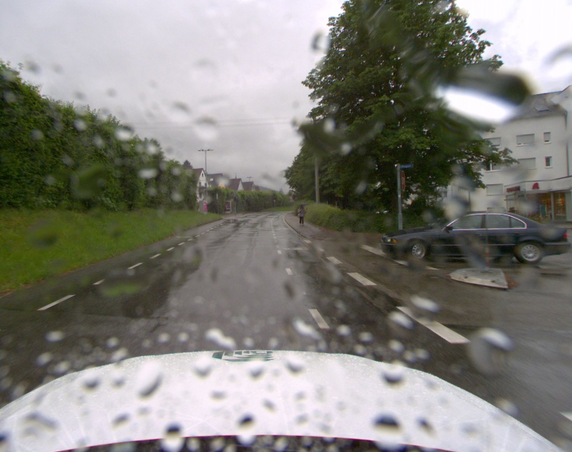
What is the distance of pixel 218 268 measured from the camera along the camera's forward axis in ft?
31.1

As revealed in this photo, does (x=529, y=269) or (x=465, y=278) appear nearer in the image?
(x=465, y=278)

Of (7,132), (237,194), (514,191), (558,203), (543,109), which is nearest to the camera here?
(7,132)

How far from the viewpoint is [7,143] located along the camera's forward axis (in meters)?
10.3

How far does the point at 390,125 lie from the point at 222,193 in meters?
43.9

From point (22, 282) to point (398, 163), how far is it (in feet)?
54.0

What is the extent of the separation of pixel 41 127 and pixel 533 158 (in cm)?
5256

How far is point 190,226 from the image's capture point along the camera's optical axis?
25596 mm

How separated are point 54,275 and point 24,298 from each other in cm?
218

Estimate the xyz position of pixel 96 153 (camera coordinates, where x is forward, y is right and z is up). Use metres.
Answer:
(17.37, -9.61, 3.60)

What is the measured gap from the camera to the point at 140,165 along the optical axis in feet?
77.4

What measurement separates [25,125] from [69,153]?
356 centimetres

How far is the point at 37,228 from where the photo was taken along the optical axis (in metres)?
10.9

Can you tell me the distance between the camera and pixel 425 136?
19853 mm

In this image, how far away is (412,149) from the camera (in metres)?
19.3

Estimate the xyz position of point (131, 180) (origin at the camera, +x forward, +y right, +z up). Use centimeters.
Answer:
(2109, -940, 267)

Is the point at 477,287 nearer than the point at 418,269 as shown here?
Yes

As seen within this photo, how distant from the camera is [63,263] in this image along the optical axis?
8898 millimetres

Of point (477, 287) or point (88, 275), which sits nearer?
point (477, 287)

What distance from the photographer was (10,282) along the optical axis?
272 inches

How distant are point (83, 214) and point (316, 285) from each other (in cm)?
1307

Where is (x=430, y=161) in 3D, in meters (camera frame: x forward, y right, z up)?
(18.97, 6.81, 3.12)

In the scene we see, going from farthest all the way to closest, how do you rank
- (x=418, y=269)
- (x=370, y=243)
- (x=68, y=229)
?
(x=370, y=243), (x=68, y=229), (x=418, y=269)
